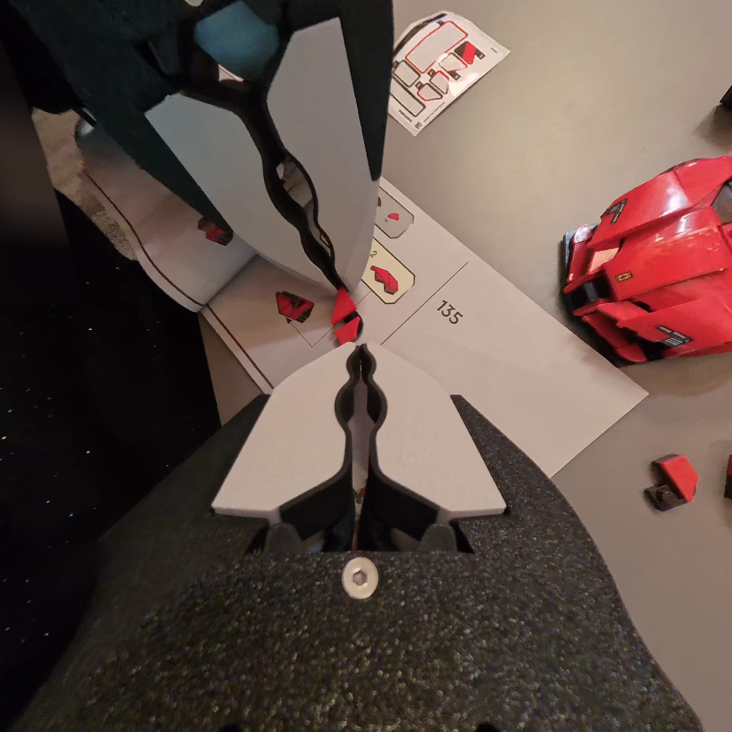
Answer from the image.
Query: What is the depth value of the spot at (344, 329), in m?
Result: 0.155 m from the camera.
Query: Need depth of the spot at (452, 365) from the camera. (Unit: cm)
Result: Estimated at 14.6 cm.
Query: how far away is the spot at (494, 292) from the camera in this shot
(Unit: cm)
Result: About 14.7 cm from the camera.
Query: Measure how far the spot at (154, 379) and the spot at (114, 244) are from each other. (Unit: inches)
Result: roughly 4.1 in
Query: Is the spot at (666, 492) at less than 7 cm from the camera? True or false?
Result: False
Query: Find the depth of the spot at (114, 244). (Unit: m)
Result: It's about 0.206 m away.
